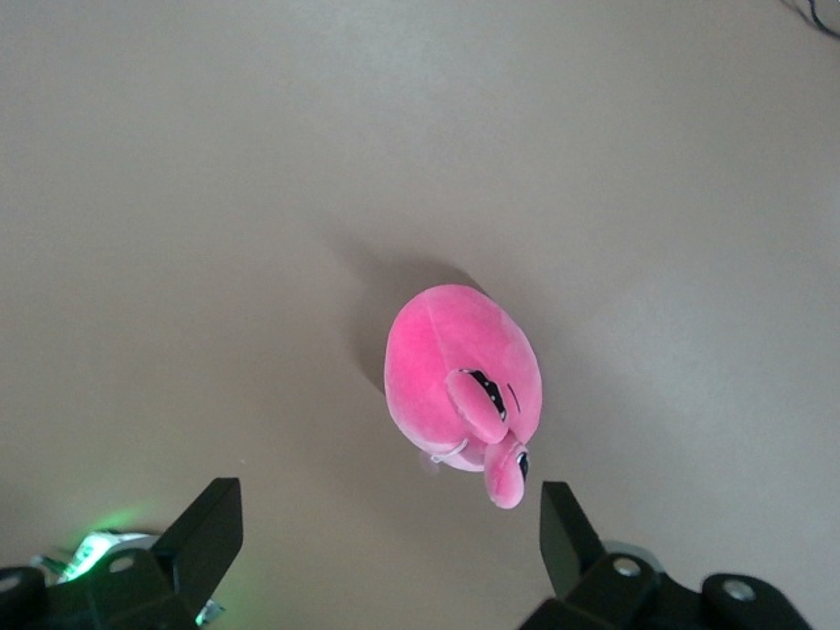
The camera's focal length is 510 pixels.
Does the end effector have to travel left to line up with the hot-pink round plush toy?
Options: Yes | No
Answer:
No
What depth would a depth sensor at the camera report for the hot-pink round plush toy?
Options: 40.8 cm | 69.0 cm
Answer:
40.8 cm
